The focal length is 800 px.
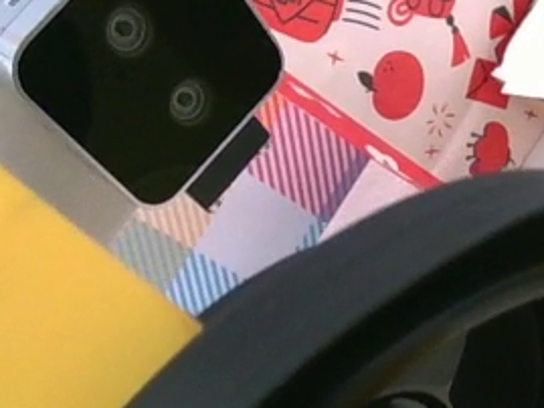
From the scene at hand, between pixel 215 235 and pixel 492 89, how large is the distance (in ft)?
1.09

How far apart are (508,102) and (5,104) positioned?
410mm

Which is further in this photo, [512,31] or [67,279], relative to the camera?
[512,31]

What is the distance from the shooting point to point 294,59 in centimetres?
44.9

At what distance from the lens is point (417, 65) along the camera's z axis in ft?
1.55

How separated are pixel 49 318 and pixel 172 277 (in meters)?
0.69

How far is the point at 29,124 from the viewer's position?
0.464 ft

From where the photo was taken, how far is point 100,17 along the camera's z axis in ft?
0.46

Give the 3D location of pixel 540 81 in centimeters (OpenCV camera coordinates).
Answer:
(14.3, -6.4, 42.7)

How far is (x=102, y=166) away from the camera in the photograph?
15.0 centimetres

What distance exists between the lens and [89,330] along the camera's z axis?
0.193 feet

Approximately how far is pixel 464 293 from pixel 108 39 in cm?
9.8

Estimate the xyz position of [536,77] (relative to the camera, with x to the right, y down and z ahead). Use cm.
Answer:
(14.2, -6.7, 43.0)

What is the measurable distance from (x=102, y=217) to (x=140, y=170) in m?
0.01

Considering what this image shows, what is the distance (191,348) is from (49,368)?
10 millimetres

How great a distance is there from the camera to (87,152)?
14.8 centimetres

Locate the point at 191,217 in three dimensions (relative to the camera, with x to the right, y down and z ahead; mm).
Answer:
(-73, 14, 739)

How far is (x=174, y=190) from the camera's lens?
6.30 inches

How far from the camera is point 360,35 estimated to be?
0.46 meters

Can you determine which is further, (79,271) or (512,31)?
(512,31)
